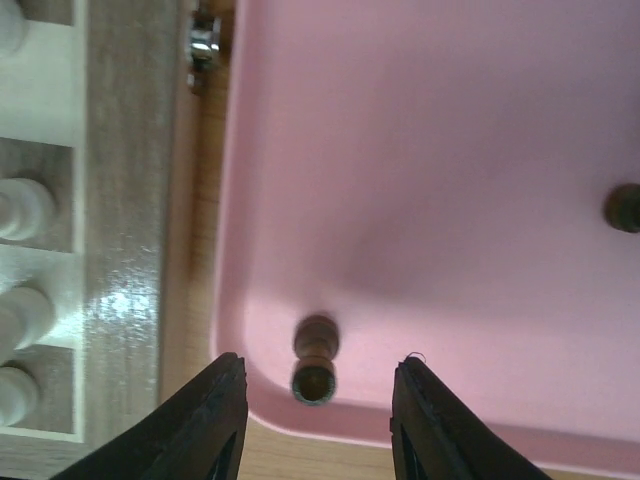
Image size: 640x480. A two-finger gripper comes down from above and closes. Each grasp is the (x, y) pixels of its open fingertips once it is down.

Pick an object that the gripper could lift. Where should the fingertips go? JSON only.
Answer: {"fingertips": [[262, 344], [366, 350]]}

